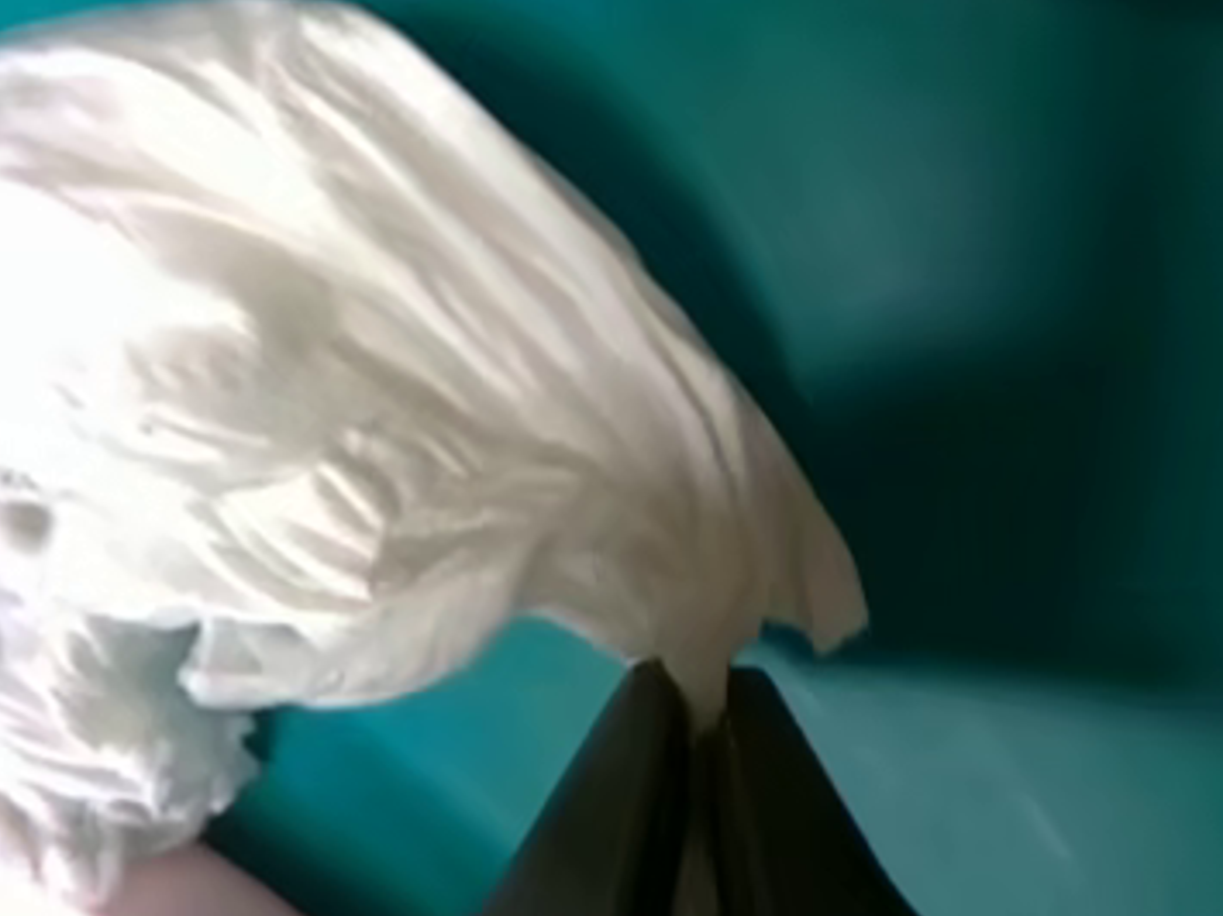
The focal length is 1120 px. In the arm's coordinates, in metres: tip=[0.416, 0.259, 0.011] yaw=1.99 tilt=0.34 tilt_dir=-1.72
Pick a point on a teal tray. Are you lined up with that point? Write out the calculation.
Teal tray: pixel (1159, 80)
Spot straight below the gripper: (729, 650)
Error right in the picture ~ 0.034 m
Error up in the picture ~ 0.054 m
Picture right, in the arm's axes = (cos(yaw), sin(yaw)) = (cos(1.99), sin(1.99)) = (-0.407, 0.913)
Picture up, in the arm's axes = (-sin(yaw), cos(yaw)) = (-0.913, -0.407)
Move = error right * picture right + error up * picture up = 0.034 * (-0.407, 0.913) + 0.054 * (-0.913, -0.407) = (-0.063, 0.009) m
New position = tip + move = (0.416, 0.259) + (-0.063, 0.009) = (0.353, 0.268) m
Length of the move = sqrt((-0.063)**2 + 0.009**2) = 0.064 m
Lined up (within 0.02 m)? 0.064 >= 0.02, so no
